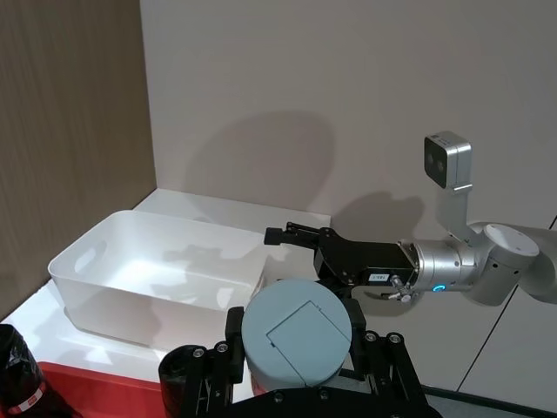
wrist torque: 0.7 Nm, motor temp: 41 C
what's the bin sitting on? A flat white surface
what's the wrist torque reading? The wrist torque is 0.7 Nm.
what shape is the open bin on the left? It's roughly rectangular with rounded corners.
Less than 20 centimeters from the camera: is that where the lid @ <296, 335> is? yes
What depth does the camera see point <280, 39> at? around 75.7 centimeters
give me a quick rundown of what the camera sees A black gripper at the bottom of the frame is at a container with a pale grey-blue lid. An open, empty-looking white bin sits behind it to the left, with something red and a dark object at the lower left. A second robot arm, silver and white with a black gripper, reaches in from the right.
